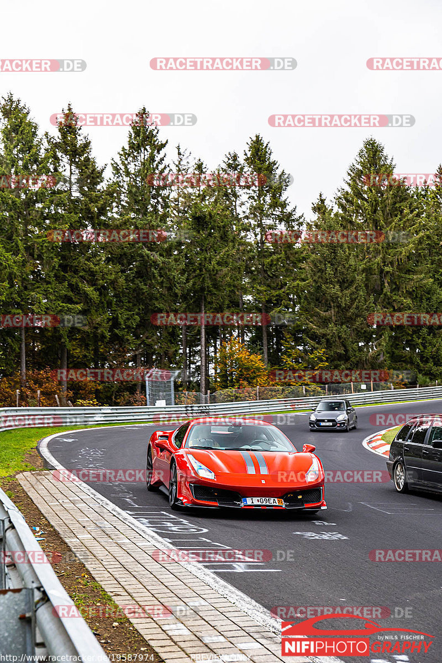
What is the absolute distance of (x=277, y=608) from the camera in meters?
5.35

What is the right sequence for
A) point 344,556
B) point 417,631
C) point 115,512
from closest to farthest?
point 417,631 < point 344,556 < point 115,512

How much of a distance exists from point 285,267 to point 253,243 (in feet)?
11.6

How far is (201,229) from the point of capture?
2109 inches

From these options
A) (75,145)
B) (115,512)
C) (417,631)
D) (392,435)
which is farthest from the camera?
(75,145)

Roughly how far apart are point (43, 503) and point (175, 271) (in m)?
42.7

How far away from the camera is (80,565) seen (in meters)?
6.48

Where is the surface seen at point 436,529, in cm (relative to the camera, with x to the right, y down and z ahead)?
(280, 256, 908)

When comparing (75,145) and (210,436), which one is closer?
(210,436)

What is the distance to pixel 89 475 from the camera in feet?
43.3

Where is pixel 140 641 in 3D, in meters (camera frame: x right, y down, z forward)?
(-0.52, 2.00, 4.51)

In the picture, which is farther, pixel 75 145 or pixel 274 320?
pixel 274 320

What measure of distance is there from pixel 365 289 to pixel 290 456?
51.8 m

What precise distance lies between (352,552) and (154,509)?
3312 mm

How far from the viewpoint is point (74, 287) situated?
48094 millimetres

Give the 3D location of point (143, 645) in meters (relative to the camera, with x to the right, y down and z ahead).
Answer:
(-0.49, 1.99, 4.44)

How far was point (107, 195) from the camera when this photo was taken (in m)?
49.9

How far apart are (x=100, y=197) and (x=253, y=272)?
17541 millimetres

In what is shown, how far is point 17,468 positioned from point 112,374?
3796 cm

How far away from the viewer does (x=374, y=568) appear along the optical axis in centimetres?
683

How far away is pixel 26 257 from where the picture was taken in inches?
1784

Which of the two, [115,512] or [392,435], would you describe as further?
[392,435]

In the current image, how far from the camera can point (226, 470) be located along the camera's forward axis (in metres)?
9.21
